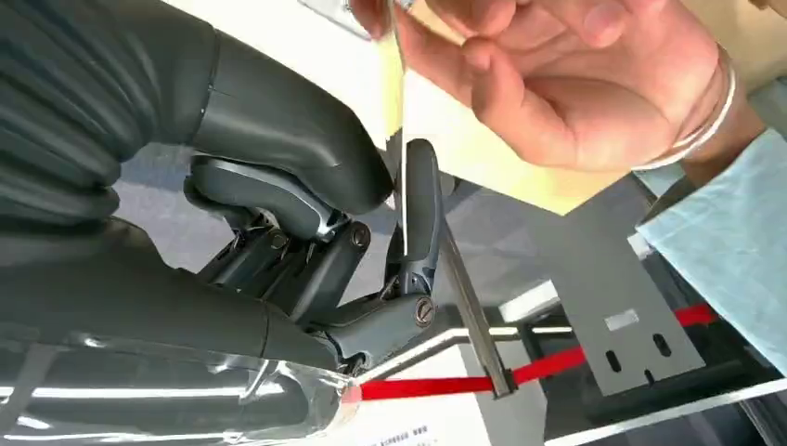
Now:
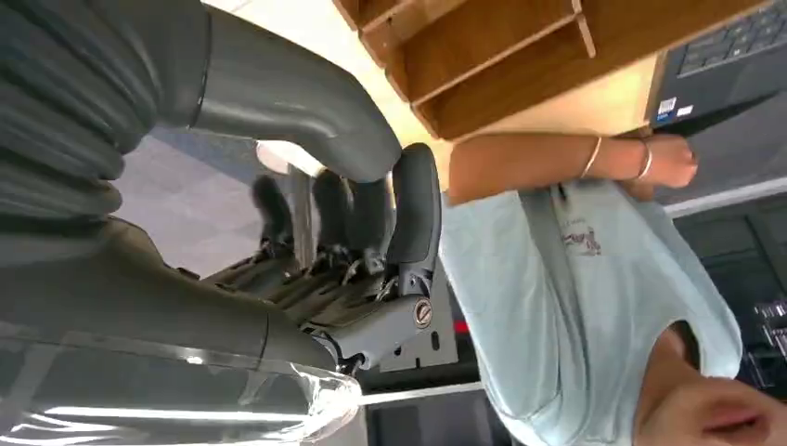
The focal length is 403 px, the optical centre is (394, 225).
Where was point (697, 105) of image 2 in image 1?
out of view
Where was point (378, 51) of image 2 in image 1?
out of view
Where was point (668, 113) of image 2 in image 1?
out of view
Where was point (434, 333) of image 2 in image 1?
[657, 337]
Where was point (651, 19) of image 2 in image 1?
out of view
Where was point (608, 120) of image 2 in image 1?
out of view
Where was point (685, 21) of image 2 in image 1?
out of view
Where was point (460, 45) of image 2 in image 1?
out of view
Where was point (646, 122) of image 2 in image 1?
out of view
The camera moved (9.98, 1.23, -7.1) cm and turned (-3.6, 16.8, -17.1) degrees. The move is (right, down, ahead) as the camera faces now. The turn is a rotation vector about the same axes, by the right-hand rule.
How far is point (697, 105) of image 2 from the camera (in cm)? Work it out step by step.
Same point in image 1: out of view, so can't triangulate
Depth ≈ 49.2 cm
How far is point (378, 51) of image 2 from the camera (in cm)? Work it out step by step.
Same point in image 1: out of view, so can't triangulate
Depth ≈ 23.1 cm
